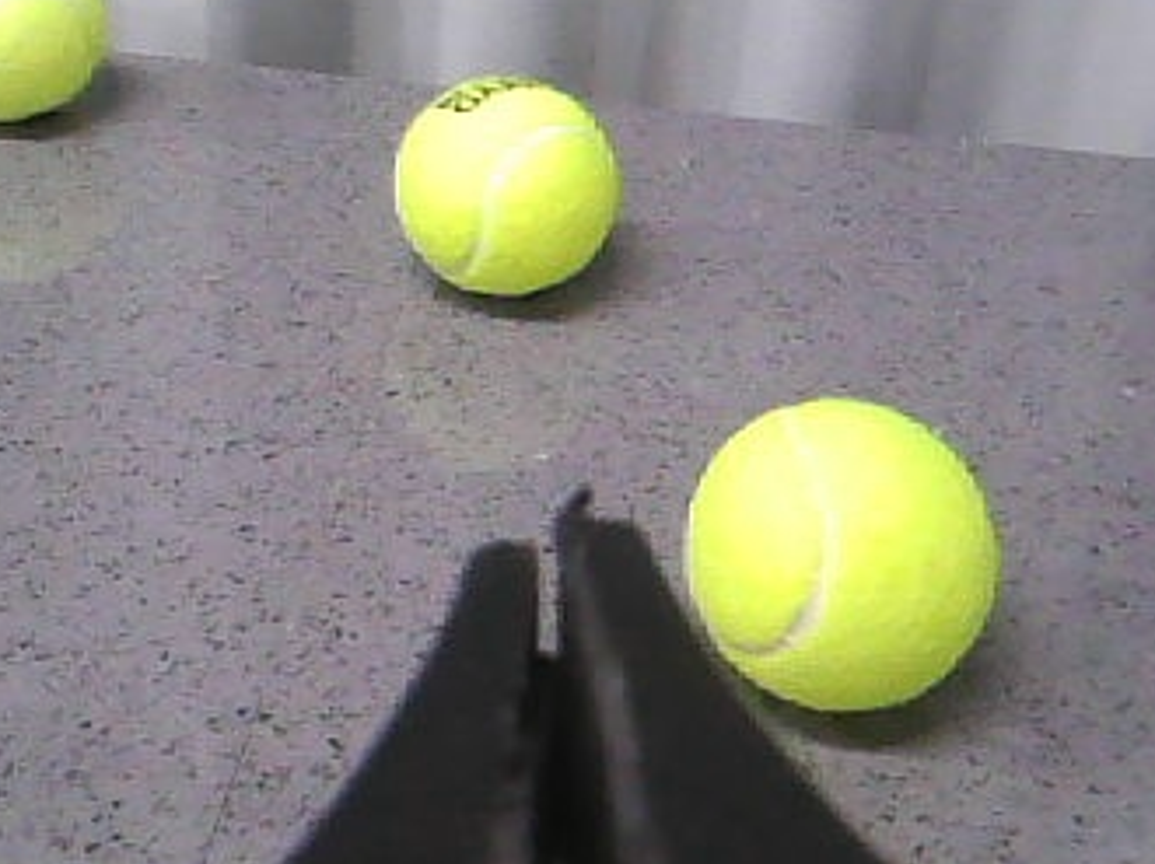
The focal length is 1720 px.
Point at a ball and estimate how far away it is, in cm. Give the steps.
Position in the image: (838, 526)
Edges: (687, 556), (999, 556)
Apparent span = 999 - 687 = 312 px
Actual span: about 6.6 cm
Distance = focal length * actual span / apparent span = 1720 * 6.6 / 312 = 36.4 cm
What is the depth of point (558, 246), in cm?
50.6
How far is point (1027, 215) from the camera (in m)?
0.603
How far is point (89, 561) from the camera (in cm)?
41.0
